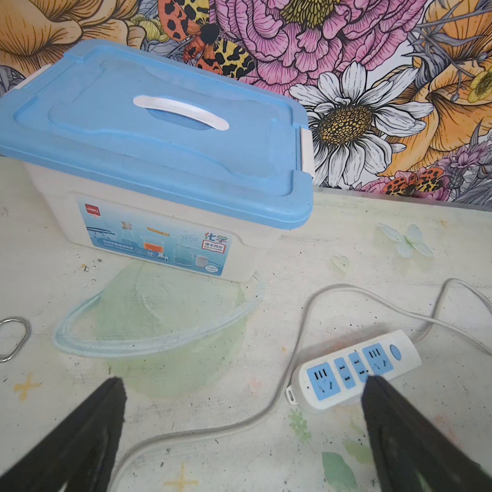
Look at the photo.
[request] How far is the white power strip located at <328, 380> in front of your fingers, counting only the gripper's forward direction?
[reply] ~16.6 centimetres
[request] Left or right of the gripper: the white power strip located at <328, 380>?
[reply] Right
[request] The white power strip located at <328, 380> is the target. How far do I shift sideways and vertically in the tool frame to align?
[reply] 9.9 centimetres right, 21.1 centimetres down
